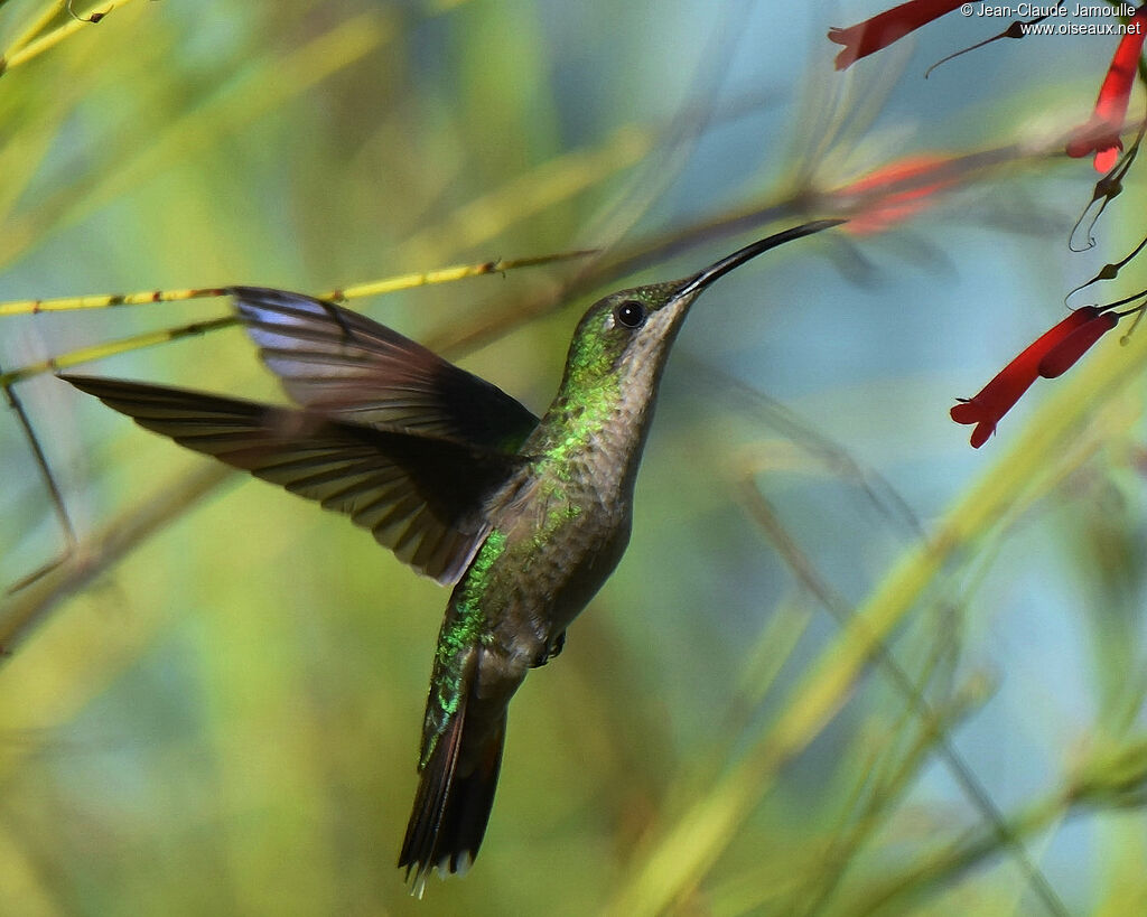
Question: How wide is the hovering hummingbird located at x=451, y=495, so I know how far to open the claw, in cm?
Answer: That'd be about 8.6 cm.

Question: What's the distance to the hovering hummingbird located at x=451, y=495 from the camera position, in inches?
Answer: Approximately 12.8 in.

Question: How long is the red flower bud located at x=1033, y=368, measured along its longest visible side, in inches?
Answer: Around 0.9 in, longest side.

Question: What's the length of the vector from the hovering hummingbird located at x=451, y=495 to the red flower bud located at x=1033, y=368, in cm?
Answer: Around 10.6 cm.

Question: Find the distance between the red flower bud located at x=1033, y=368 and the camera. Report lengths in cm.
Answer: That's 25.6 cm.

